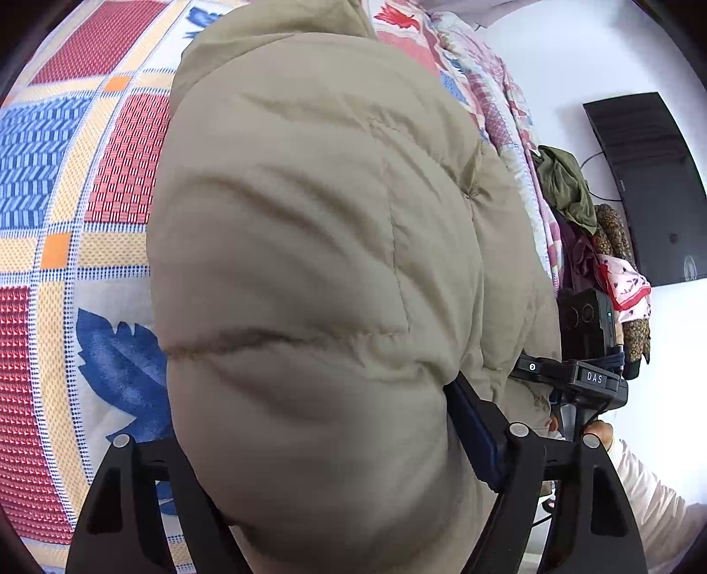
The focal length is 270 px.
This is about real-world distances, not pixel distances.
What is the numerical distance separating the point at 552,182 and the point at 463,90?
0.309m

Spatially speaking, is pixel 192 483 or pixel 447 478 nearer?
pixel 192 483

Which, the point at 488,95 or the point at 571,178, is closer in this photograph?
the point at 571,178

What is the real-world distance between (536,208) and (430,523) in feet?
2.202

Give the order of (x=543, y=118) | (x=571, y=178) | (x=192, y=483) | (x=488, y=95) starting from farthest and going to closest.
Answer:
(x=543, y=118) > (x=488, y=95) > (x=571, y=178) > (x=192, y=483)

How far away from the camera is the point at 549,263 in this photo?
1.674ft

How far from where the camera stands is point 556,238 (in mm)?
513

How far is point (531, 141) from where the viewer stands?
581 millimetres

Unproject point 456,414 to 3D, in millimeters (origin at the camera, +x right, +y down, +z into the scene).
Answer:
(36, 40, 87)

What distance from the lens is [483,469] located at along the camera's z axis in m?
0.065

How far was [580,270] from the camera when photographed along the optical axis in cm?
47.3

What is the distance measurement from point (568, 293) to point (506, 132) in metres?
0.434

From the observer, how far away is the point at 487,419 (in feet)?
0.246

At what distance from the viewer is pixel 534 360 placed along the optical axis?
15.2 centimetres

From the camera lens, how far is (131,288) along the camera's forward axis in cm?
10.2

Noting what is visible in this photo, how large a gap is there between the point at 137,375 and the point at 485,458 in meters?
0.151

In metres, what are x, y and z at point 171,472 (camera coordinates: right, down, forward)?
(-0.050, 0.046, 0.050)
